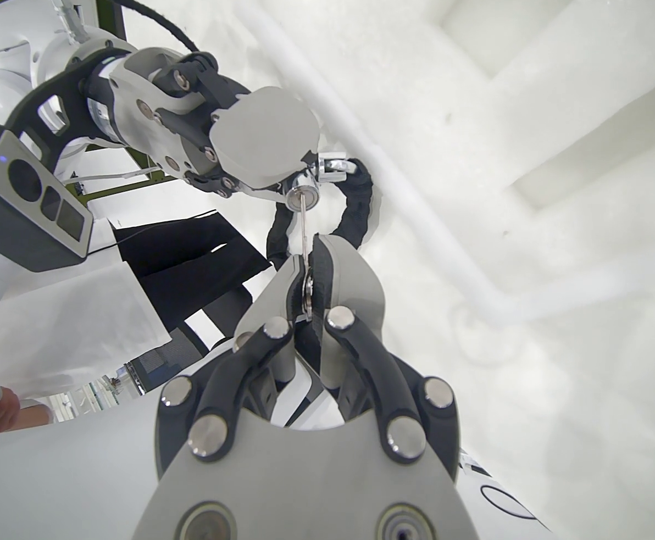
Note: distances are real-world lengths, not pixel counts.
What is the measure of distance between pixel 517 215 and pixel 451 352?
165 mm

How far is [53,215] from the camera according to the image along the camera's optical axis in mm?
111

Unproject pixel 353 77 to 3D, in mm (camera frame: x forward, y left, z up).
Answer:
(159, -16, 124)

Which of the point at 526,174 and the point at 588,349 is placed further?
the point at 588,349

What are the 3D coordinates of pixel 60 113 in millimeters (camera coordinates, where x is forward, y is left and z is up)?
(143, 171, 99)

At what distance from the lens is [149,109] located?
13.2 cm

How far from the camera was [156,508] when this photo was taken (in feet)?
0.156

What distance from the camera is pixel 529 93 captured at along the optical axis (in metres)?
0.112

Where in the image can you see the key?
[303,228]

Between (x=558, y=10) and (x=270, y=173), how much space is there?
0.480 feet

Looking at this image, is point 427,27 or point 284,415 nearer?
point 427,27

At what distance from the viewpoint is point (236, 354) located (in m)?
0.076

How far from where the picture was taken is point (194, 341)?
1.102m

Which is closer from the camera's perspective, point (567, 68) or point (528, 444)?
point (567, 68)

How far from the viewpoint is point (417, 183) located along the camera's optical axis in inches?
6.55

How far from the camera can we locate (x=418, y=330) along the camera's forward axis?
277 millimetres

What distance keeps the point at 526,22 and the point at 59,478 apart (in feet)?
1.714

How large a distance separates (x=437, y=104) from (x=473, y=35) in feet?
0.115
